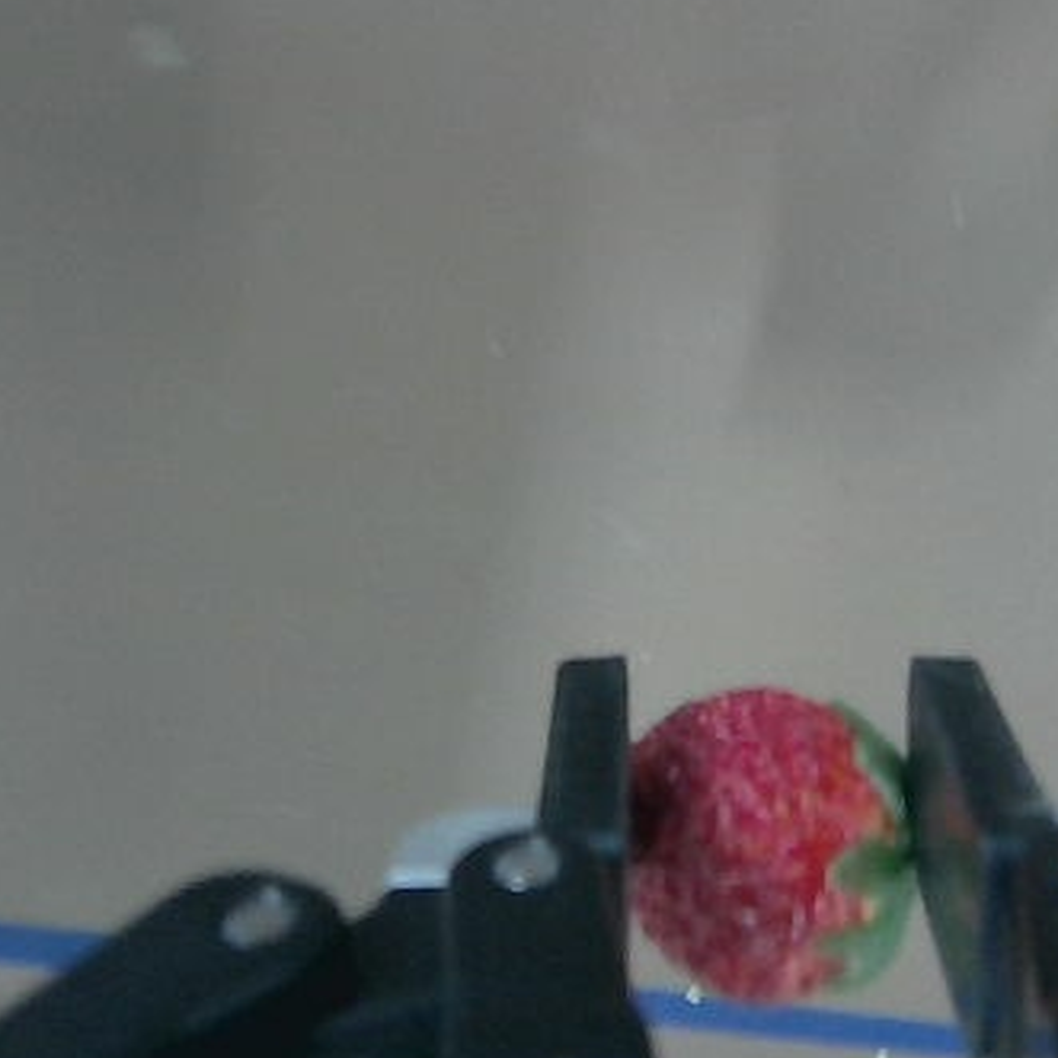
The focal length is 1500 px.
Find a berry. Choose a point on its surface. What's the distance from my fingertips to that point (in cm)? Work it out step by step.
Where the fingertips would meet: at (772, 741), depth ≈ 15.9 cm
Berry: at (755, 839), depth ≈ 15.4 cm
Forward = object depth − fingertip depth = 15.4 − 15.9 = -0.5 cm
Right of the fingertips ≈ -0.2 cm
Down from the fingertips ≈ 0.9 cm
Straight-line distance = √(forward² + right² + down²) = √((-0.5)² + (-0.2)² + 0.9²) = 1.0 cm
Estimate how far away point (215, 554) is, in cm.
23.1
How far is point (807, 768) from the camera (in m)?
0.157
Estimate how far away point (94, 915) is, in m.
0.264
